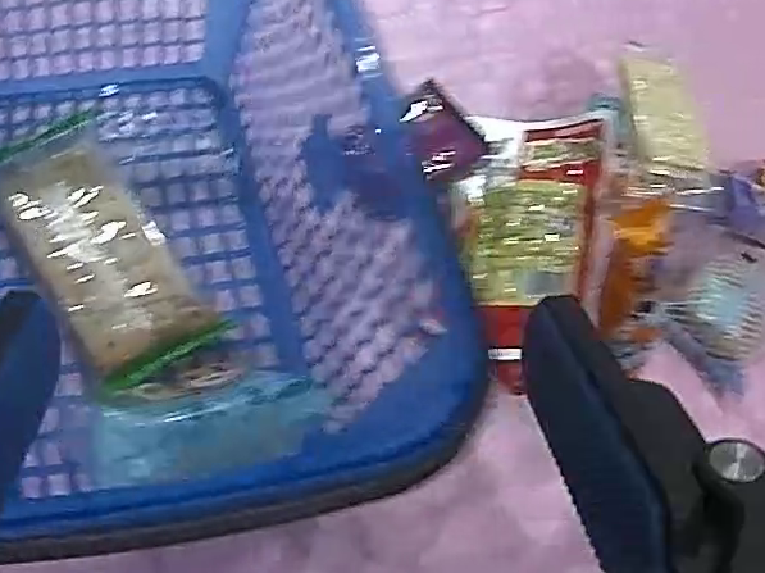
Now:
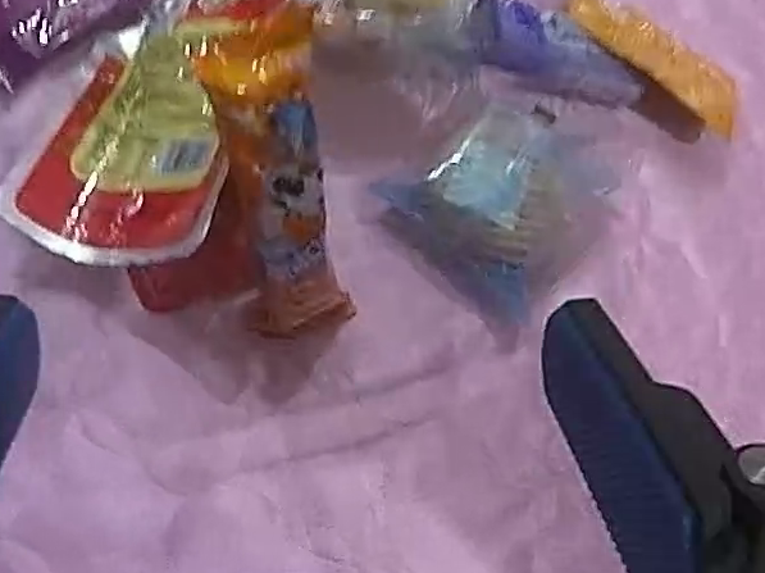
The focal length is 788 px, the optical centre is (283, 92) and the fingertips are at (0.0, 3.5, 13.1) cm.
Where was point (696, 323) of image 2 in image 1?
out of view
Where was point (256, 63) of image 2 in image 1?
[646, 227]
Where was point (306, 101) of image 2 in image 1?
[668, 253]
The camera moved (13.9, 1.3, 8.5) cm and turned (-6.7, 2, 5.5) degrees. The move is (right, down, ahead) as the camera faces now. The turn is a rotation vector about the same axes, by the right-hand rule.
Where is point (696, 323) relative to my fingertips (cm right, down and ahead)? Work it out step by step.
In image 1: out of view, so can't triangulate
Depth ≈ 25.3 cm
Right of the camera ≈ 15.2 cm
Down from the camera ≈ 8.5 cm
From the fingertips = (right, down, depth) - fingertips = (15.2, 8.5, 25.3) - (0.0, 3.5, 13.1) = (15.2, 5.0, 12.2) cm
Would the fingertips close on that exact spot? no
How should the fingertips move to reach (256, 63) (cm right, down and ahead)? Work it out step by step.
In image 1: (646, 227)
Lens distortion: too large to triangulate
Depth ≈ 19.6 cm
Right of the camera = (x - centre x) × depth / focal length = (256 - 283) × 19.6 / 788 = -0.7 cm
Down from the camera = (y - centre y) × depth / focal length = (63 - 92) × 19.6 / 788 = -0.7 cm
From the fingertips = (right, down, depth) - fingertips = (-0.7, -0.7, 19.6) - (0.0, 3.5, 13.1) = (-0.7, -4.2, 6.5) cm
Would the fingertips close on that exact spot? no
